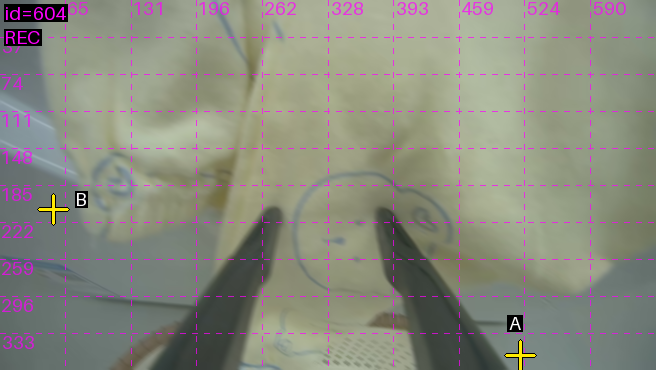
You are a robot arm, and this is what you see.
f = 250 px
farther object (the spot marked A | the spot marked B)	The spot marked A.
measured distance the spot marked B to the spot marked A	52.2 cm.
